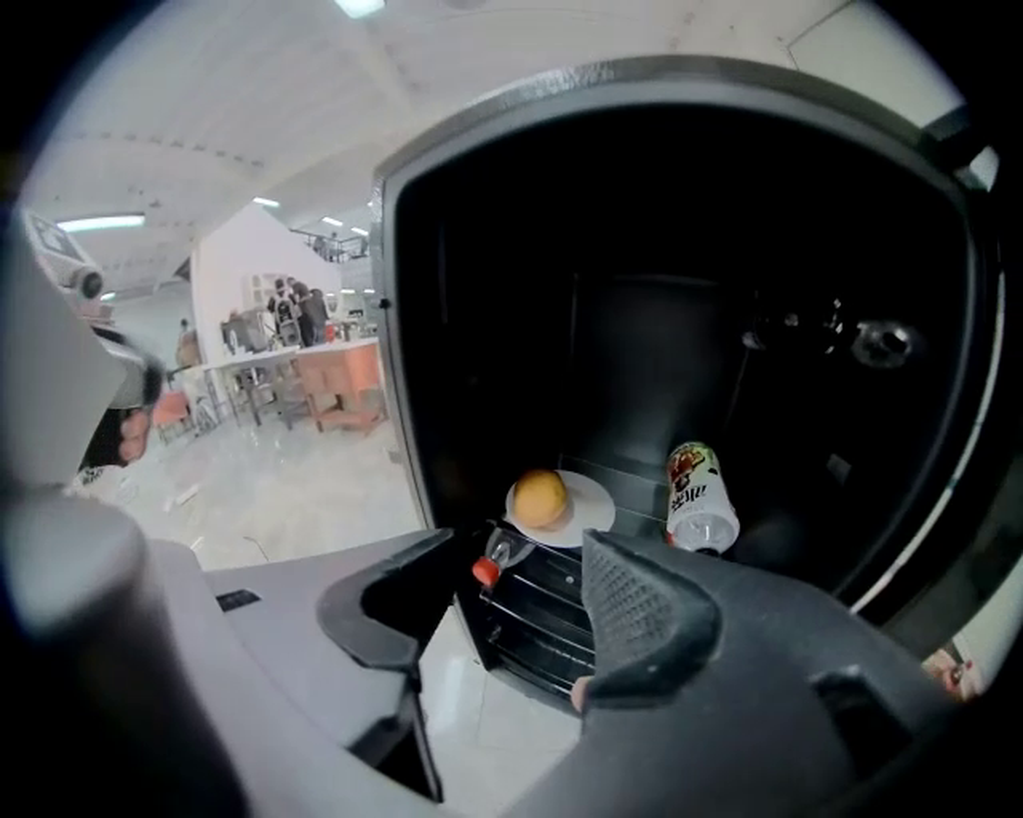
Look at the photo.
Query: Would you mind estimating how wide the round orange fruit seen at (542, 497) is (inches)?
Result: 2.8 inches
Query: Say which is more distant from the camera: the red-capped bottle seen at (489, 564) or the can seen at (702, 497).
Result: the red-capped bottle
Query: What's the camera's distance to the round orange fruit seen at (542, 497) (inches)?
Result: 11.4 inches
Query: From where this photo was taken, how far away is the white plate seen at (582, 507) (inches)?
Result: 13.1 inches
